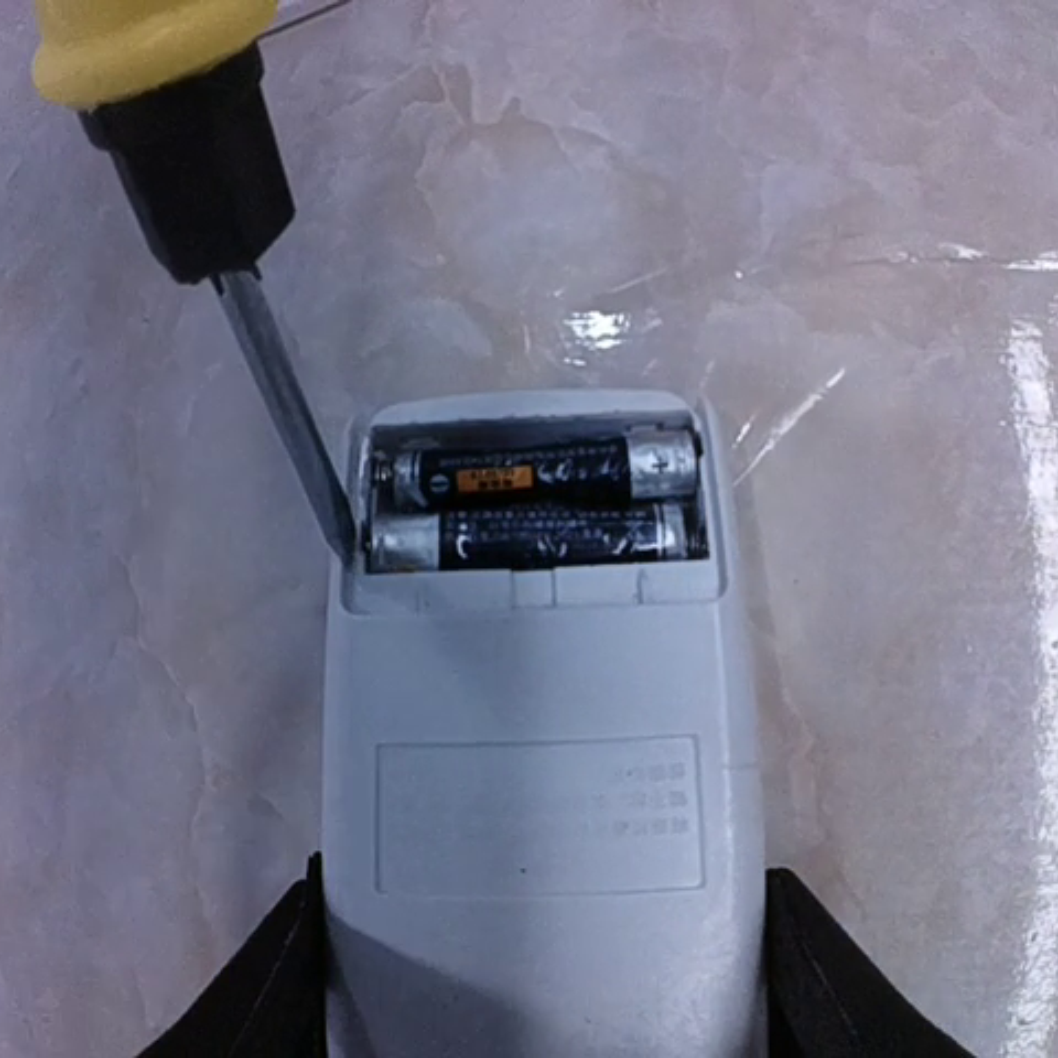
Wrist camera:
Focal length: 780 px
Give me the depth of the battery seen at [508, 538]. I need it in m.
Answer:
Approximately 0.102 m.
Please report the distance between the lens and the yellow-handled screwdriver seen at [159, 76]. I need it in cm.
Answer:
Approximately 4.0 cm.
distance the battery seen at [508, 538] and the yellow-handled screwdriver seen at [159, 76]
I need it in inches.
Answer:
Approximately 2.8 in.
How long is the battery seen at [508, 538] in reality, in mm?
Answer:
Approximately 42 mm.
